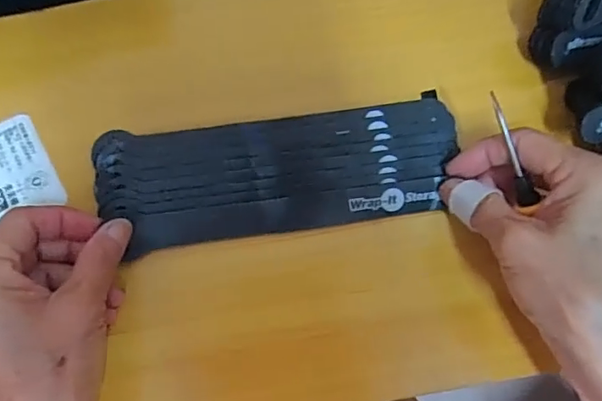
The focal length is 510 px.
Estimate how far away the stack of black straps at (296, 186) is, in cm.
28.8
